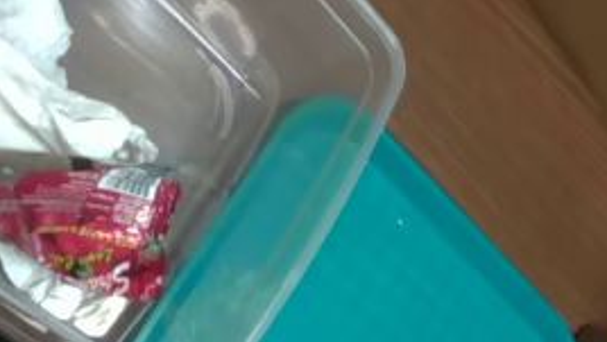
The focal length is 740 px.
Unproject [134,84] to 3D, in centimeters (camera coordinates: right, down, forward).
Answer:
(-8.4, -4.2, 36.4)

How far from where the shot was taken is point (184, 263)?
14.26 inches

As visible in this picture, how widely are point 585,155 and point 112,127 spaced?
1.331ft

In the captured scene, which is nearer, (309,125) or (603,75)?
(309,125)

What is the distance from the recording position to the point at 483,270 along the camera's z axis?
19.44 inches

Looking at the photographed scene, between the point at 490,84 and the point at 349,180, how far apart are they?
0.828 feet

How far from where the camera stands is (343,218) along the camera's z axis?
434 millimetres

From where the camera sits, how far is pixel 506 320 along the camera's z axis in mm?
507

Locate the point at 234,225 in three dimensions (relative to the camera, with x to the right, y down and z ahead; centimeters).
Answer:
(-3.6, 2.8, 37.0)

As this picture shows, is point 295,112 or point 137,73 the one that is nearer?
point 137,73

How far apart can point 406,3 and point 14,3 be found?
0.868ft

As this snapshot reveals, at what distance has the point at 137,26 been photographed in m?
0.367

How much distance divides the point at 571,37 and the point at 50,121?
412mm

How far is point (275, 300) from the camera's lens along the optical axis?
0.281 metres

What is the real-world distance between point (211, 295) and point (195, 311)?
0.035 feet

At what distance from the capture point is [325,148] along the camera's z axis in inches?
13.10

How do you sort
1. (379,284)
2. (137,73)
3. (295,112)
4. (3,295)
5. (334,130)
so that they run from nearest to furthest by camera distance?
(3,295), (334,130), (137,73), (295,112), (379,284)

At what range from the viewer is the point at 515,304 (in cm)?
51.0

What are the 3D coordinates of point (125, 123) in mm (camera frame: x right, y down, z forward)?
(-74, -19, 303)

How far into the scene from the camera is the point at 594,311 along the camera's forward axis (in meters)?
0.572

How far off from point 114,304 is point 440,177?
9.60 inches

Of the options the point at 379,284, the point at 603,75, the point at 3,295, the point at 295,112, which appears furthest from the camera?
the point at 603,75

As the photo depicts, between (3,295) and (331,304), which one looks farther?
(331,304)
